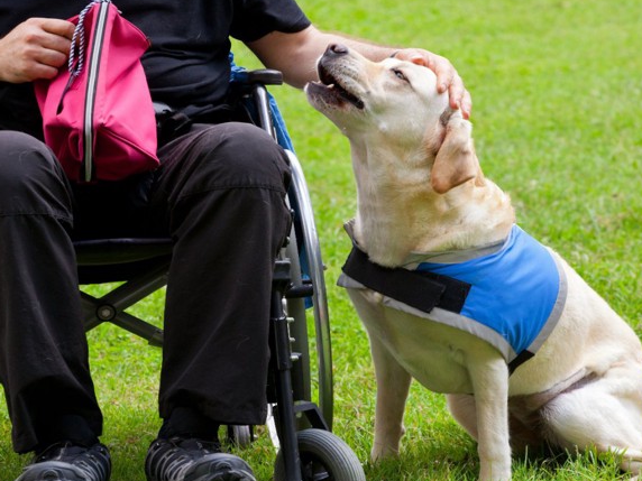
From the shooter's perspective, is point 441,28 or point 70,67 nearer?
point 70,67

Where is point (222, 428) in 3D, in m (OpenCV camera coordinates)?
(-0.31, 0.60, 7.33)

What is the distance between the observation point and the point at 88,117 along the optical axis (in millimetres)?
5275

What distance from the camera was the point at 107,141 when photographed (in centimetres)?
536

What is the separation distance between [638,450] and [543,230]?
543 centimetres

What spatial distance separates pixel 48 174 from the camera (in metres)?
5.13

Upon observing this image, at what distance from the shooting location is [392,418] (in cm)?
662

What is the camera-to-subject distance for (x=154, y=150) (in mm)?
5544

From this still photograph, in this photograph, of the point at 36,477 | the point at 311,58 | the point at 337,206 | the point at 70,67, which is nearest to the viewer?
the point at 36,477

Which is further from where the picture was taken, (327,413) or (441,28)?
(441,28)

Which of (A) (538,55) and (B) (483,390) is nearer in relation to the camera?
(B) (483,390)

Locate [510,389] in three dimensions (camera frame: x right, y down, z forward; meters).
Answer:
(0.54, 0.42, 6.52)

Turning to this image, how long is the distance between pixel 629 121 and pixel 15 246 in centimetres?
1246

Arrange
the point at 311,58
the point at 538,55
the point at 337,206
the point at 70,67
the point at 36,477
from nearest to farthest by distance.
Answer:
the point at 36,477
the point at 70,67
the point at 311,58
the point at 337,206
the point at 538,55

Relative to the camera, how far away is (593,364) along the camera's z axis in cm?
657

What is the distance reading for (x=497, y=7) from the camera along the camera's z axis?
30.5m

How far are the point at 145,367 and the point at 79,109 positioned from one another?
3.50 m

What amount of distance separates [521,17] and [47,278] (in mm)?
24392

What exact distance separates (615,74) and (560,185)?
26.8 feet

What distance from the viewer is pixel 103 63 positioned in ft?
18.0

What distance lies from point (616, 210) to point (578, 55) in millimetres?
11661

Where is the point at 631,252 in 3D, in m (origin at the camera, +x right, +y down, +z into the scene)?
(1.46, 0.06, 10.82)

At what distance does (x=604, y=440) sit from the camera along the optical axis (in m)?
6.31
